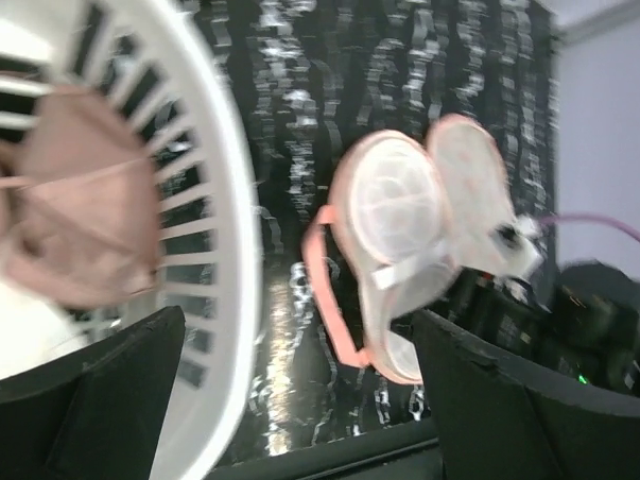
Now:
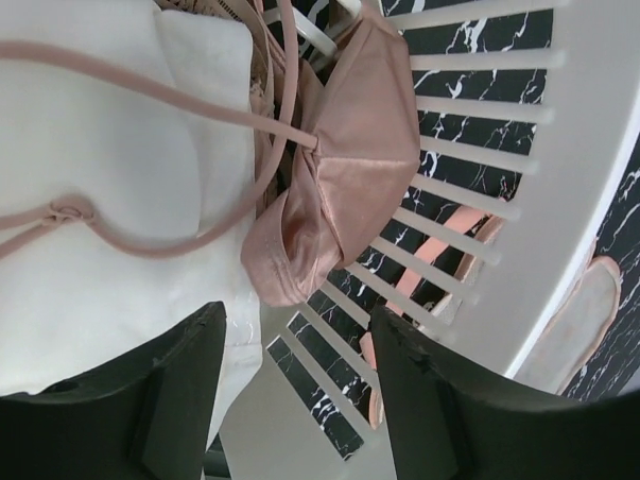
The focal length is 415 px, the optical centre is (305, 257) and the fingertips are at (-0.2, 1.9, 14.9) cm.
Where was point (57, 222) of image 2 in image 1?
out of view
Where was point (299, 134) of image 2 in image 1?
[1, 181]
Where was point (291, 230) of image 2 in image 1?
[36, 241]
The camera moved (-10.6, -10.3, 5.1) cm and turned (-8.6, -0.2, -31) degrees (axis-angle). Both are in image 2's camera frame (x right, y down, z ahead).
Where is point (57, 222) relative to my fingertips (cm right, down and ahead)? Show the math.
Same point in image 1: out of view, so can't triangulate
Estimated depth: about 13.4 cm
Right of the camera = (x - centre x) * depth / focal length = (57 - 305) * 13.4 / 415 = -8.0 cm
Down from the camera = (y - centre y) * depth / focal length = (222 - 257) * 13.4 / 415 = -1.1 cm
From the fingertips = (right, down, depth) - fingertips = (-8.0, -1.1, 13.4) - (-0.2, 1.9, 14.9) = (-7.8, -3.0, -1.5) cm
Between the fingers? no
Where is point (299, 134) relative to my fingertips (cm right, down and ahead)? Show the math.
Same point in image 1: (1, 181)
Lens distortion: small
With the camera's turn undone = (1, 181) rotated by (8.6, 0.2, 31) degrees = (87, -41)
Parallax in x = 87 - 299 = -212 px
Pixels from centre = 87 - 305 = -218 px
Depth = (focal length * move right - pixels from centre * move ahead) / parallax = (415 * (-10.6) - (-218) * 5.1) / (-212) = (-4399 - (-1111.8)) / (-212) = -3287.2 / (-212) = 15.5 cm
Right of the camera = (x - centre x) * depth / focal length = (299 - 305) * 15.5 / 415 = -0.2 cm
Down from the camera = (y - centre y) * depth / focal length = (134 - 257) * 15.5 / 415 = -4.6 cm
From the fingertips = (right, down, depth) - fingertips = (-0.2, -4.6, 15.5) - (-0.2, 1.9, 14.9) = (0.0, -6.5, 0.6) cm
Between the fingers? no
